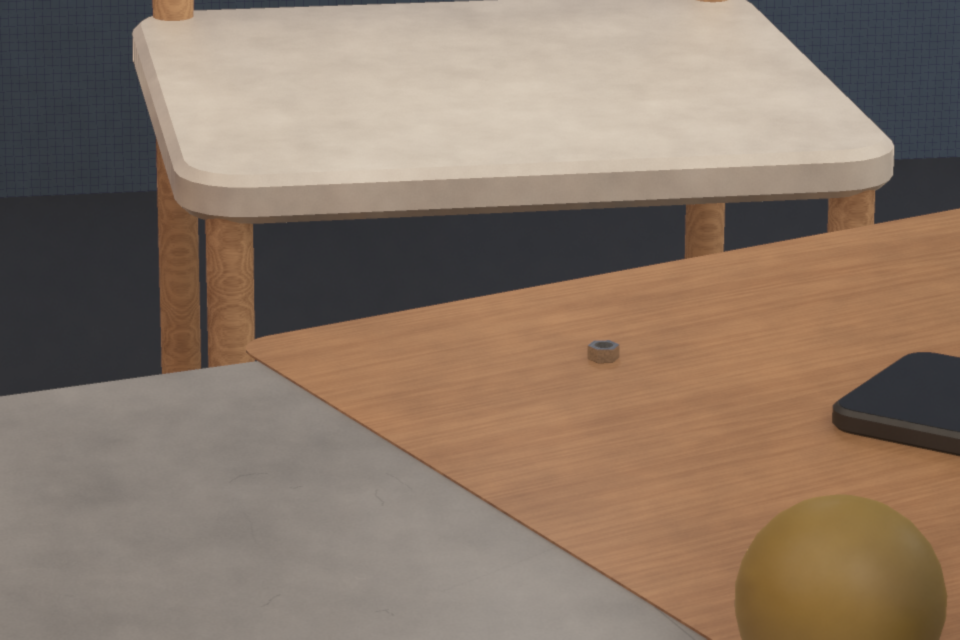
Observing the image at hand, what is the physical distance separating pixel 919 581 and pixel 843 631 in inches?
1.00

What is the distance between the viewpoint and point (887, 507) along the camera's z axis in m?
0.938

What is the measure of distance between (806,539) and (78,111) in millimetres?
2725

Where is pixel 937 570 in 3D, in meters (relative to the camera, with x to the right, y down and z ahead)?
(0.121, 0.066, 0.932)

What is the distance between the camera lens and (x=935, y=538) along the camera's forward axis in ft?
3.476

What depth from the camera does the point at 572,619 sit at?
1003mm

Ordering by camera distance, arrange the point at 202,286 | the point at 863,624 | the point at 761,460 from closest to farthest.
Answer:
1. the point at 863,624
2. the point at 761,460
3. the point at 202,286

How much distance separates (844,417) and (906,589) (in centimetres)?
22.7

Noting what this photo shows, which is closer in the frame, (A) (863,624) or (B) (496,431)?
(A) (863,624)

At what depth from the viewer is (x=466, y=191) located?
2076 mm

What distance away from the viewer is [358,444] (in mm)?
1135

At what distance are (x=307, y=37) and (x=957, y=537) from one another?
135.7 cm

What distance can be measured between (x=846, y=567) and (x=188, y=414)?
1.025ft

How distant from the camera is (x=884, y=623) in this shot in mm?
916

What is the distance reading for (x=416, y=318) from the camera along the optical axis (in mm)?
1253

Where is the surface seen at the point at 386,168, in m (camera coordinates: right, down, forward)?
(-0.055, -0.089, 2.070)

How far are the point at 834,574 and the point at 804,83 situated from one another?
136.7 cm

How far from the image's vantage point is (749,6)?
2459 mm

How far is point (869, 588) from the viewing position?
0.915 meters

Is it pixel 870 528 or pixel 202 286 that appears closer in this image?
pixel 870 528

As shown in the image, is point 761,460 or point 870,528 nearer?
point 870,528

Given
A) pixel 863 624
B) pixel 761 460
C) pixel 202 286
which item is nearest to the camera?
pixel 863 624

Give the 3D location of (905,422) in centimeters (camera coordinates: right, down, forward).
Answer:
(13.7, 3.3, 113.2)
